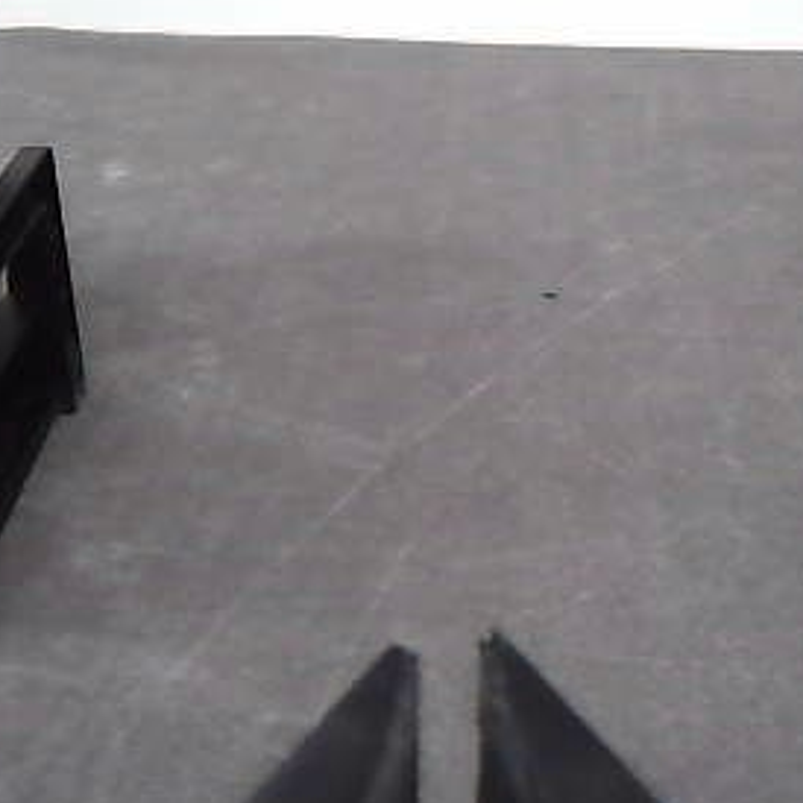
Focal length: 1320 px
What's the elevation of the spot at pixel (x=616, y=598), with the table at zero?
Relative to the table, the height of the spot at pixel (x=616, y=598) is 0.00 m.

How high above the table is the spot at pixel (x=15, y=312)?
Relative to the table, the height of the spot at pixel (x=15, y=312) is 0.04 m.

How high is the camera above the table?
The lens's height over the table is 0.21 m.

